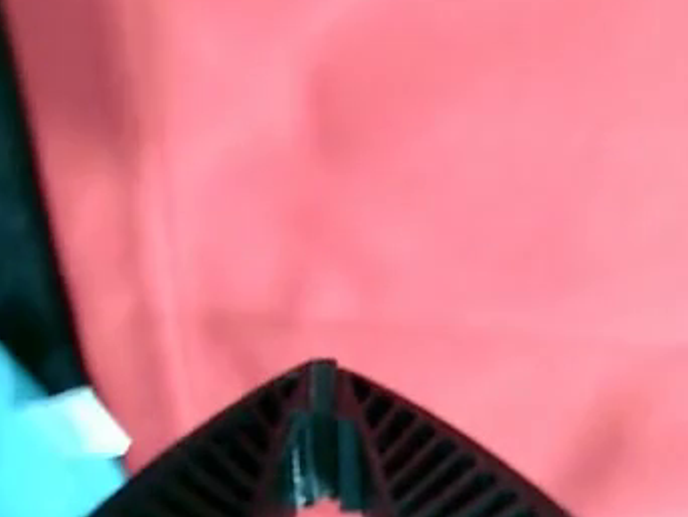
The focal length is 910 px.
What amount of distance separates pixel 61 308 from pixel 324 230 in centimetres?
5.6

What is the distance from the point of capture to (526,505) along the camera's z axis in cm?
9.6

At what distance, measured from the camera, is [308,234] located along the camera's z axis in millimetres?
186

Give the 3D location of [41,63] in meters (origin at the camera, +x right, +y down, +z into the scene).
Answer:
(-0.054, -0.035, 0.168)

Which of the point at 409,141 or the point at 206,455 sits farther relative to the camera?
the point at 409,141

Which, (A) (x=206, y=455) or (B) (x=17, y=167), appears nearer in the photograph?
(A) (x=206, y=455)

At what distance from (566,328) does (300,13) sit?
3.47 inches

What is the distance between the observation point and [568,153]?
178 mm

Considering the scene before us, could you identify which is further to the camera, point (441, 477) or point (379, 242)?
point (379, 242)

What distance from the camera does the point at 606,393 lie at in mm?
205

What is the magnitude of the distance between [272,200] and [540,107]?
5.5cm

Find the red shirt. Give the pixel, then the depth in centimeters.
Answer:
[596, 95], 17.3 centimeters

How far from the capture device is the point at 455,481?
10.1cm

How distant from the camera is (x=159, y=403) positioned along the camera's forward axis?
200 millimetres

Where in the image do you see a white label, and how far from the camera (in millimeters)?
(89,423), 193 millimeters

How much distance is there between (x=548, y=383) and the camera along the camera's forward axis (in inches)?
8.04

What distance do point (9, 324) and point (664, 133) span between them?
0.138 m

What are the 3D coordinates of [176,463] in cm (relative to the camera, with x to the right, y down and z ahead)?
(-1.9, 2.3, 10.4)

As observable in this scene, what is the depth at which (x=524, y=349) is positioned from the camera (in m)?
0.201
